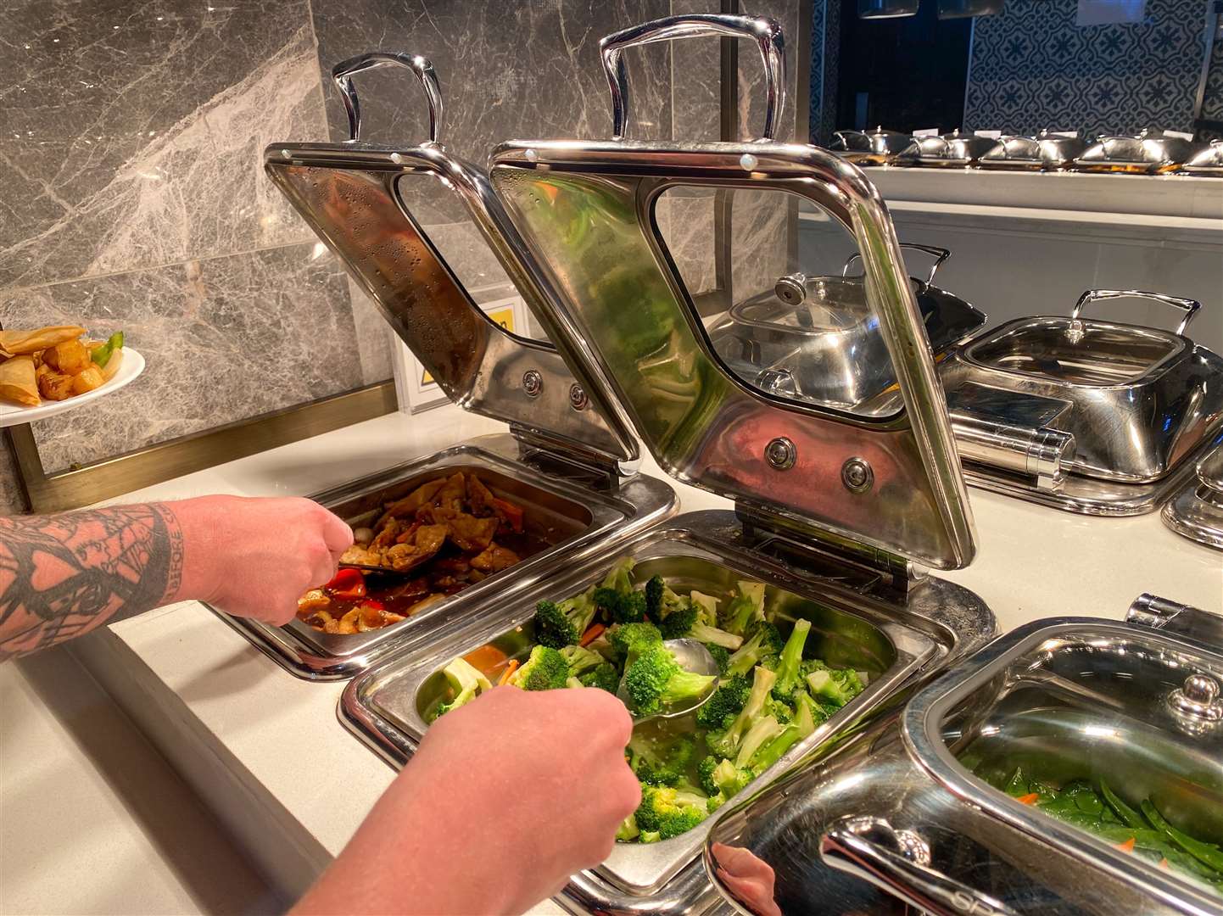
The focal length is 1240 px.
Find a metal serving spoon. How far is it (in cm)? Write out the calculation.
Location: (688, 663)
Edges: (638, 724), (708, 650)
Size in pixels = √((708 - 638)² + (724 - 650)²) = 102 px
True size ≈ 6.6 cm
Depth = focal length × true size / size in pixels = 1240 × 6.6 / 102 = 80.2 cm
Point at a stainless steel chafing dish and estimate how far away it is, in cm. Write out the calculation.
Location: (462, 365)
Edges: (370, 58), (516, 591)
Size in pixels = √((516 - 370)² + (591 - 58)²) = 553 px
True size ≈ 43.2 cm
Depth = focal length × true size / size in pixels = 1240 × 43.2 / 553 = 96.9 cm
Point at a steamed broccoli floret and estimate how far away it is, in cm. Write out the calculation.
Location: (661, 681)
Edges: (624, 683), (714, 678)
Size in pixels = √((714 - 624)² + (683 - 678)²) = 90 px
True size ≈ 5.4 cm
Depth = focal length × true size / size in pixels = 1240 × 5.4 / 90 = 74.4 cm
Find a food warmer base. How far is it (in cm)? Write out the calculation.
Location: (515, 478)
Edges: (254, 644), (655, 478)
Size in pixels = √((655 - 254)² + (644 - 478)²) = 434 px
True size ≈ 34.0 cm
Depth = focal length × true size / size in pixels = 1240 × 34.0 / 434 = 97.1 cm
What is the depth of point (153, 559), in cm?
70.2
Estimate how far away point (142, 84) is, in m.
0.992
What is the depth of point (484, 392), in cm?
104.1
